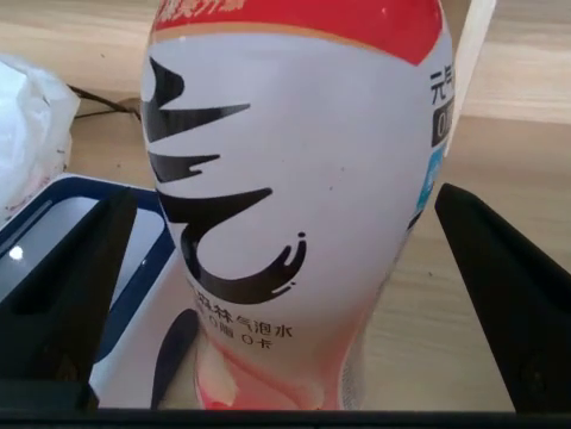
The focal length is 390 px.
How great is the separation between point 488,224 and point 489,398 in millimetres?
121

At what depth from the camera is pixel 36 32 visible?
1.561ft

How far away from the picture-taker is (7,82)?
30.6cm

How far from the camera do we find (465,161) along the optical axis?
36.1 cm

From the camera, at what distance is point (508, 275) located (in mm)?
94

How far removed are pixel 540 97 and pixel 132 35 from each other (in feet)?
1.512

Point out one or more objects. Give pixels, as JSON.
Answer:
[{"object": "upright pink bottle", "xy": [286, 167]}]

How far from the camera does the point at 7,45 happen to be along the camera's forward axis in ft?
1.620

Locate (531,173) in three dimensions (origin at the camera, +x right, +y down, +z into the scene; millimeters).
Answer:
(210, -35, 347)

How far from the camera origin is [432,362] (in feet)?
0.647

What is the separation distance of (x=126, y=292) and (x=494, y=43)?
0.429 m

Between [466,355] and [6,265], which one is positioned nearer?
[6,265]

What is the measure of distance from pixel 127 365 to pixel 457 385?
5.89 inches

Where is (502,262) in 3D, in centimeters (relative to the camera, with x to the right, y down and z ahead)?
(5.2, 1.2, 9.6)

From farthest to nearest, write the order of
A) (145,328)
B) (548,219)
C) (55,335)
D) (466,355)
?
1. (548,219)
2. (466,355)
3. (145,328)
4. (55,335)

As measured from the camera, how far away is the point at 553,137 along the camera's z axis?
0.402 metres

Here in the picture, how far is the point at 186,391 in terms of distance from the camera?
177 mm

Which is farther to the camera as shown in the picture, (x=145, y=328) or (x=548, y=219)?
(x=548, y=219)
